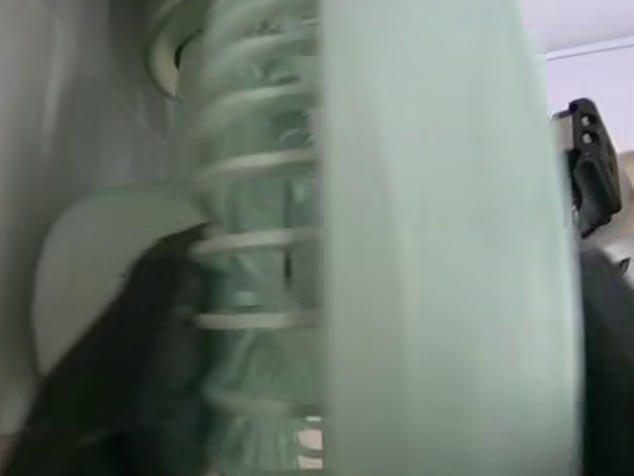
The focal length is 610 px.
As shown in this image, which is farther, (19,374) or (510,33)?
(19,374)

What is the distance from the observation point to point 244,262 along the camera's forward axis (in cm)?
7.3

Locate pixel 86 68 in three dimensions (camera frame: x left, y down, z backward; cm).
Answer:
(5.1, -3.7, -13.4)

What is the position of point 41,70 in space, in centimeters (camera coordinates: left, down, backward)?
(5.5, -3.3, -12.0)

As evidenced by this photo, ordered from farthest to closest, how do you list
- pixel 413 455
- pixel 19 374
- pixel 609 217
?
1. pixel 609 217
2. pixel 19 374
3. pixel 413 455

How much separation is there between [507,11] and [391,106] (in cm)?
1.8

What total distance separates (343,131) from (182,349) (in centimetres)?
3.0

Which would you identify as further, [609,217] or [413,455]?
[609,217]

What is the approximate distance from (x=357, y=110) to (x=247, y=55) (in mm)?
19

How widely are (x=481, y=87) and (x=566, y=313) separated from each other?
0.080 ft

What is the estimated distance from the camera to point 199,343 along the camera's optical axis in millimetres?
73

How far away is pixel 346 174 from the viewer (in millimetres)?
61

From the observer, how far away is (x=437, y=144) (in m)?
0.06

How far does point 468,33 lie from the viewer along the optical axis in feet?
0.21

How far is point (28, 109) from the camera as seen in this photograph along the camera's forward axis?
116 millimetres

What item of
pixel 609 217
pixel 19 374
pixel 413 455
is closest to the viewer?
pixel 413 455

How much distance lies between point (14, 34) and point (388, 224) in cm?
9.2

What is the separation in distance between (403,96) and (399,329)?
0.02 m

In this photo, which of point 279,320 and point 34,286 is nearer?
point 279,320

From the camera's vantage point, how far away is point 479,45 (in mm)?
64

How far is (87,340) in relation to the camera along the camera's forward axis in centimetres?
7.3

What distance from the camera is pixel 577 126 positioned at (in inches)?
8.16

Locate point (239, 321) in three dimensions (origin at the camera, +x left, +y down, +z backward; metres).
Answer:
(0.009, 0.010, -0.071)
